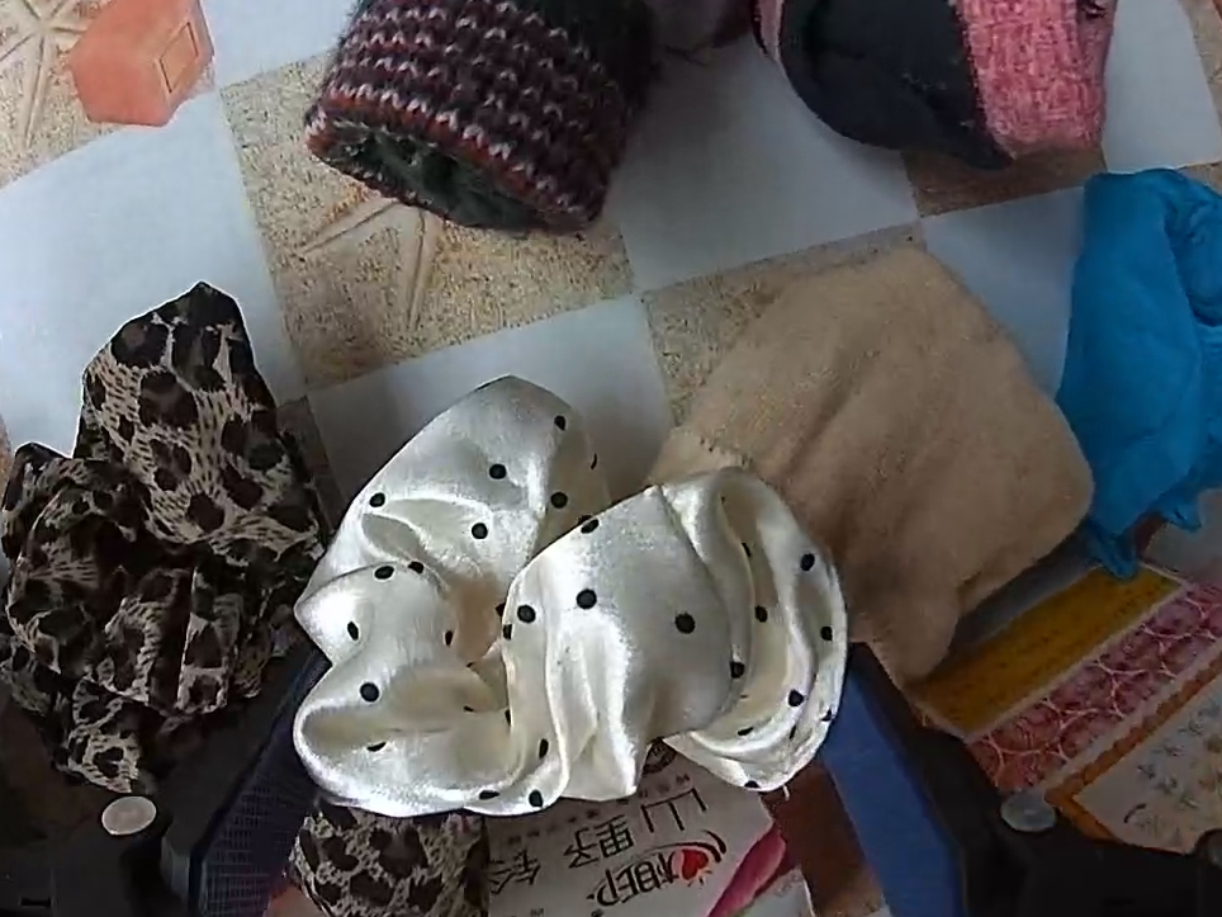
**Question:** Give the depth of the white polka-dot scrunchie relative to the camera.
**Answer:** About 9.5 centimetres

**Question:** If I'm looking through this camera, how far away is the beige cloth at (881, 398)?
**Answer:** About 13.3 centimetres

**Question:** What's the actual width across the white polka-dot scrunchie?
**Answer:** About 7.3 centimetres

